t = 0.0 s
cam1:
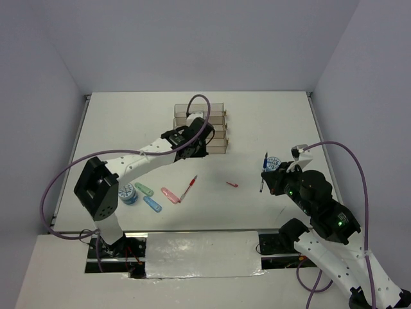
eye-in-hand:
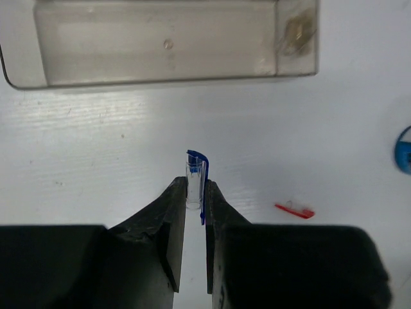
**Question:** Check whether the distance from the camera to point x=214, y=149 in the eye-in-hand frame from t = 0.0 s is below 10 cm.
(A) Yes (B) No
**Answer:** (B)

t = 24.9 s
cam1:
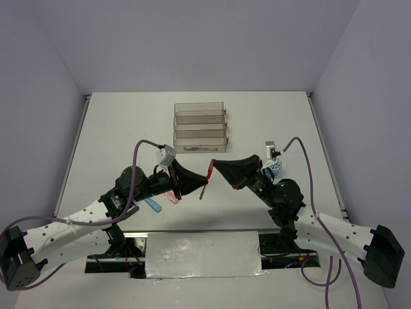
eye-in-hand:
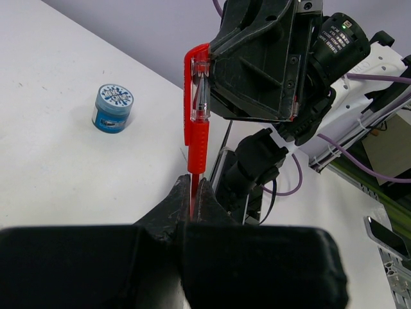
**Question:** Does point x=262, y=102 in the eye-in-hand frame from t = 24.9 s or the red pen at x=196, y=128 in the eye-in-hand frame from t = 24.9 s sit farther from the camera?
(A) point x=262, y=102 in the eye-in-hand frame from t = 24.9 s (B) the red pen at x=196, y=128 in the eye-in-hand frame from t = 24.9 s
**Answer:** (A)

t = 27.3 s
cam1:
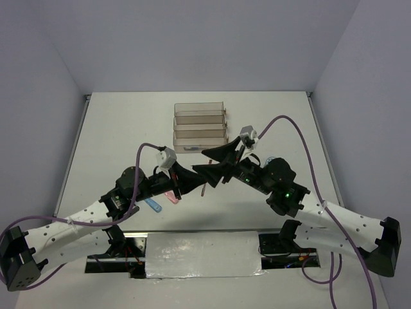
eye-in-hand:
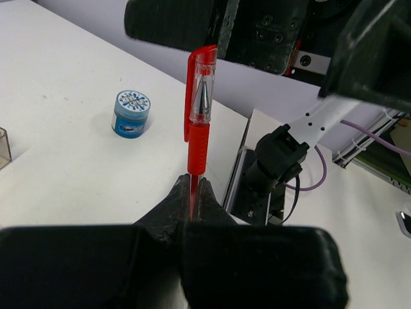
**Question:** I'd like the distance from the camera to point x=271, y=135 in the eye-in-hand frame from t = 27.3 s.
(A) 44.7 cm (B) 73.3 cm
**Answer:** (A)

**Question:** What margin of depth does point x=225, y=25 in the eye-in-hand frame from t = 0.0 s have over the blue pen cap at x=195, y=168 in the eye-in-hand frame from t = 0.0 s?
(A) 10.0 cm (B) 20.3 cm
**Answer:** (A)

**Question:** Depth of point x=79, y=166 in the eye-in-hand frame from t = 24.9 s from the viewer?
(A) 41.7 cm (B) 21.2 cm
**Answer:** (A)

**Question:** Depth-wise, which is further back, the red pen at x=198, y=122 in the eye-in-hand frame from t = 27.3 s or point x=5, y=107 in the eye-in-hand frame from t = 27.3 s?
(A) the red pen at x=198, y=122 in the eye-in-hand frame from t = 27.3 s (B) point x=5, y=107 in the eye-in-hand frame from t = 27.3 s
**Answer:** (B)

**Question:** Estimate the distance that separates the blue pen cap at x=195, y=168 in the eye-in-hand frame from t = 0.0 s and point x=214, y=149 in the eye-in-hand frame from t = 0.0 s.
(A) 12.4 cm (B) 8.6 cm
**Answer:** (A)

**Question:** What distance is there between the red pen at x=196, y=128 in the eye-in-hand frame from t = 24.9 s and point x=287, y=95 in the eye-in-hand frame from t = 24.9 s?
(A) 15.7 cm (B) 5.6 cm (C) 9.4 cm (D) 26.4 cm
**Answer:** (C)

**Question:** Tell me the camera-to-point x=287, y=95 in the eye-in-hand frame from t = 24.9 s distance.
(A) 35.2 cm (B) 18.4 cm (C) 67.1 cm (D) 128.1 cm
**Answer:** (B)

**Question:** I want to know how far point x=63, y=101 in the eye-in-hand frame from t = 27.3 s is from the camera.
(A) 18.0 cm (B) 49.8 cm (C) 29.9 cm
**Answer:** (B)

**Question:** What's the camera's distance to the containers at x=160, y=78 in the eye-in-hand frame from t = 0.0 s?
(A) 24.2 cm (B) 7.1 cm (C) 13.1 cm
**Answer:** (A)

